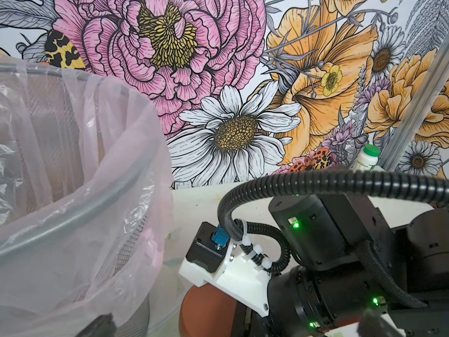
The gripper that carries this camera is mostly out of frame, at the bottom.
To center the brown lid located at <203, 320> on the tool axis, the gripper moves 3.8cm to the left and 14.7cm down.
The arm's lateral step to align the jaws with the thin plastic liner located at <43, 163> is 18.4cm to the left.
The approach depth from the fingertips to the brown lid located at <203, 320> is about 11.4cm.
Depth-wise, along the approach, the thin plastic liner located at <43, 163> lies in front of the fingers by 15.8cm.
